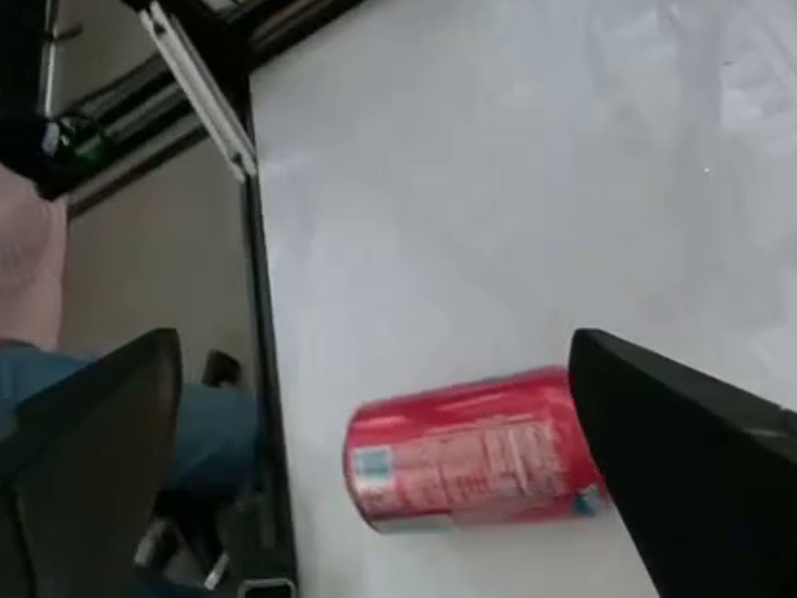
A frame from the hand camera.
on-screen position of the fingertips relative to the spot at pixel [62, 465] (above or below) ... above
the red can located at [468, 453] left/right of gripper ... right
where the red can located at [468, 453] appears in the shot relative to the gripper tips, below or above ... below
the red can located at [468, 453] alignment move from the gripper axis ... right 5 centimeters; down 12 centimeters
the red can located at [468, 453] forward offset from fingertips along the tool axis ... 12 centimeters
